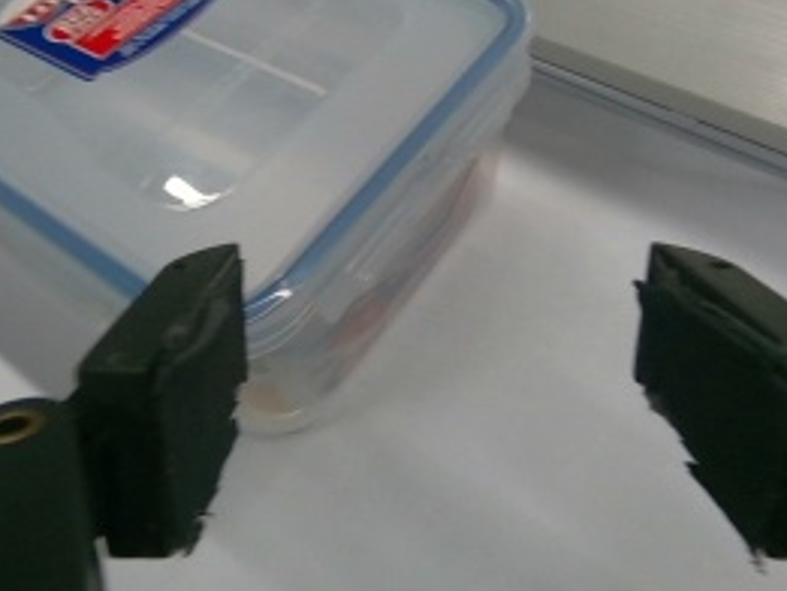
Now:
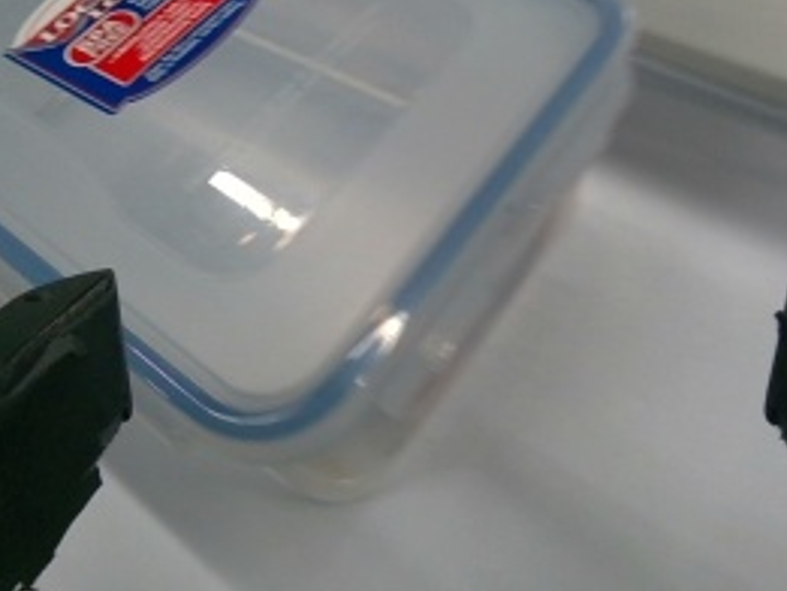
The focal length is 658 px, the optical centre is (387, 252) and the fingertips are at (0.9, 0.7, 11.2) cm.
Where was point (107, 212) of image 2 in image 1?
[84, 161]
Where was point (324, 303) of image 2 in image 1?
[265, 234]
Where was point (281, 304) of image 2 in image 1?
[230, 235]
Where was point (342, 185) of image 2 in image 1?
[284, 144]
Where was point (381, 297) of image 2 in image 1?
[313, 230]
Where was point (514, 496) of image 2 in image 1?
[434, 429]
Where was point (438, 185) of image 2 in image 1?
[362, 146]
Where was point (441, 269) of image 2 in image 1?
[364, 207]
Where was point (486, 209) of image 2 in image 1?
[404, 161]
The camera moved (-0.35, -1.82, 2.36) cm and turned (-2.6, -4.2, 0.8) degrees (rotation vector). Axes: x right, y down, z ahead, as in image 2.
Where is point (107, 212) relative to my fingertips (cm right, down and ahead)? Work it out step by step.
Match in image 1: (84, 161)
Lens distortion: small
With the camera's turn undone = (84, 161) rotated by (2.6, 4.2, -0.8) degrees = (137, 137)
Shift in y = 137 - 212 = -75 px
Pixels from centre = 137 - 252 = -115 px
Depth = (focal length · move down - pixels from centre · move ahead) / shift = (658 · (-1.82) - (-115) · 2.36) / (-75) = (-1197.56 - (-271.4)) / (-75) = -926.16 / (-75) = 12.3 cm
Right of the camera = (x - centre x) · depth / focal length = (107 - 387) · 12.3 / 658 = -5.2 cm
Down from the camera = (y - centre y) · depth / focal length = (212 - 252) · 12.3 / 658 = -0.7 cm
Offset = (right, down, depth) - fingertips = (-5.2, -0.7, 12.3) - (0.9, 0.7, 11.2) = (-6.1, -1.4, 1.1) cm
Between the fingers? no
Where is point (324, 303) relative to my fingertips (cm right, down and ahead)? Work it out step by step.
Match in image 1: (265, 234)
Lens distortion: small
With the camera's turn undone = (265, 234) rotated by (2.6, 4.2, -0.8) degrees = (314, 206)
Shift in y = 206 - 303 = -97 px
Pixels from centre = 206 - 252 = -46 px
Depth = (focal length · move down - pixels from centre · move ahead) / shift = (658 · (-1.82) - (-46) · 2.36) / (-97) = (-1197.56 - (-108.56)) / (-97) = -1089 / (-97) = 11.2 cm
Right of the camera = (x - centre x) · depth / focal length = (324 - 387) · 11.2 / 658 = -1.1 cm
Down from the camera = (y - centre y) · depth / focal length = (303 - 252) · 11.2 / 658 = 0.9 cm
Offset = (right, down, depth) - fingertips = (-1.1, 0.9, 11.2) - (0.9, 0.7, 11.2) = (-2.0, 0.2, 0.0) cm
Between the fingers? yes
